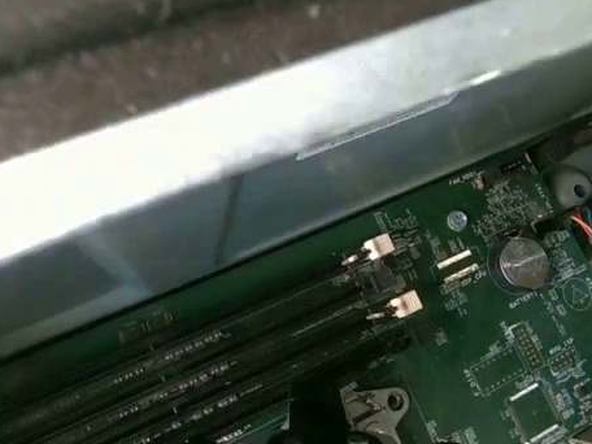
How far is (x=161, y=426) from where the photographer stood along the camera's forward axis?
161 mm

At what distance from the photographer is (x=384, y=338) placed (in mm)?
178

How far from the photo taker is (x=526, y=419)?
0.185m

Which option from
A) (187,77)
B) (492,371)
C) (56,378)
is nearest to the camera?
(187,77)

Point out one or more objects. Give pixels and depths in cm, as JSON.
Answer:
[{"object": "case wall", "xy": [259, 131], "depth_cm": 3.1}]

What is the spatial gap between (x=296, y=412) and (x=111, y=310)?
2.80 inches

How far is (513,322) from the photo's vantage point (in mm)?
193

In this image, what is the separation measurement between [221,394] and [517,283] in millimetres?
112

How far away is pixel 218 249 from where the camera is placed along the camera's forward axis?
0.481ft

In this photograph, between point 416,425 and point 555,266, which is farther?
point 555,266

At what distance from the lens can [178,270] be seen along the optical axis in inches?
5.96

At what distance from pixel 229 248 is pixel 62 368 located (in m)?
0.067

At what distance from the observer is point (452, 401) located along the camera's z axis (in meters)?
0.181

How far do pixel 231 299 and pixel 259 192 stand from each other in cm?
8.4

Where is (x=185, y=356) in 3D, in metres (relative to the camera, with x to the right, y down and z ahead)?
(-0.036, 0.043, 0.167)

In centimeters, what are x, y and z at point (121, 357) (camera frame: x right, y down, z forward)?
(-5.7, 4.4, 16.7)

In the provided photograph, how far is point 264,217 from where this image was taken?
131 mm
